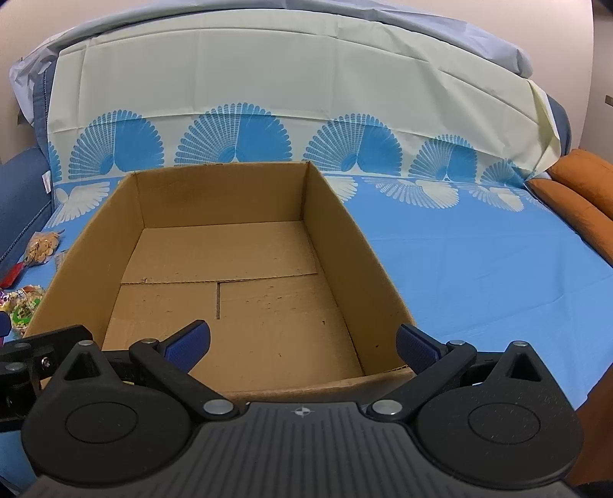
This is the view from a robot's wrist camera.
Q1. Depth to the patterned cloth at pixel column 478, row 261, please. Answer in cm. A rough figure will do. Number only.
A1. 44

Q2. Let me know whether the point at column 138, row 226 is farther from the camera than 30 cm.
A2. Yes.

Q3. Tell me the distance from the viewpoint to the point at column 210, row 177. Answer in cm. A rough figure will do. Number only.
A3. 38

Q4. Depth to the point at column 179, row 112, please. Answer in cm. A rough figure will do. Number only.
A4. 54

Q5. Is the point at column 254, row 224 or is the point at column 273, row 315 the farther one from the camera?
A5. point at column 254, row 224

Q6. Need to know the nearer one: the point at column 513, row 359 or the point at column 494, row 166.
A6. point at column 513, row 359

